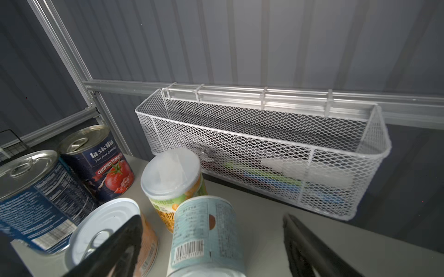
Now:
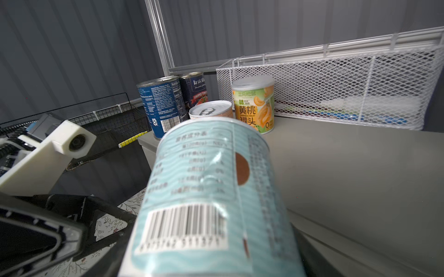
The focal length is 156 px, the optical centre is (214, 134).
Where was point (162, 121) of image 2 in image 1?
[36, 239]
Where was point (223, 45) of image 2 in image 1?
[148, 65]
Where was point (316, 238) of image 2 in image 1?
out of view
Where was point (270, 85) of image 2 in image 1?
[192, 184]
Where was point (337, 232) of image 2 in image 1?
out of view
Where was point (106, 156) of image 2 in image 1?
out of view
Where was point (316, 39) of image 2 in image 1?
[253, 79]
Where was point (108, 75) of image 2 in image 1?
out of view
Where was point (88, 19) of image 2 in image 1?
out of view
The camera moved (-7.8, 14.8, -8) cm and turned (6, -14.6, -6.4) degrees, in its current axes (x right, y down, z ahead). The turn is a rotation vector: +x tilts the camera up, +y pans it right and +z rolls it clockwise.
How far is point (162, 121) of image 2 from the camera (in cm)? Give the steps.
Match in image 1: (36, 239)
Lens distortion: small, but non-square pixels can throw off triangulation
Depth ≈ 31.2 cm
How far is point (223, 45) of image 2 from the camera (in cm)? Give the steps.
Match in image 1: (148, 65)
Lens distortion: small, but non-square pixels can throw off triangulation
Depth ≈ 53.2 cm
